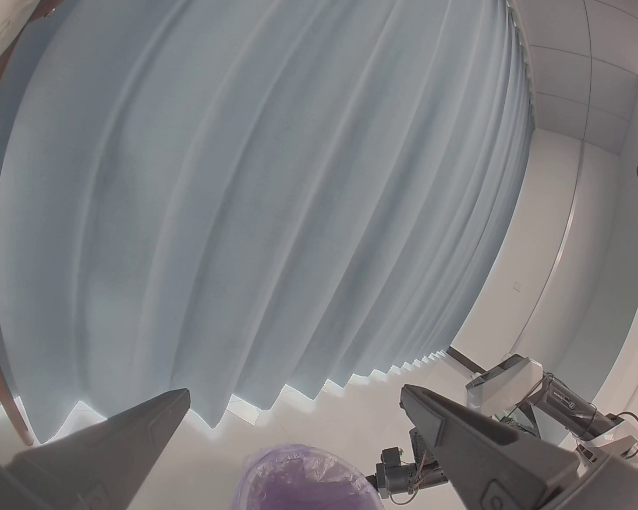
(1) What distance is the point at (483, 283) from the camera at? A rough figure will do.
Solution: 187cm
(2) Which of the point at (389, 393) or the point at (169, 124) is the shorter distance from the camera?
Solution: The point at (169, 124)
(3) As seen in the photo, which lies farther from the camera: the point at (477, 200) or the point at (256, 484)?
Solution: The point at (477, 200)
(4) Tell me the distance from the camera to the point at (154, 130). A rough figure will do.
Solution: 24cm
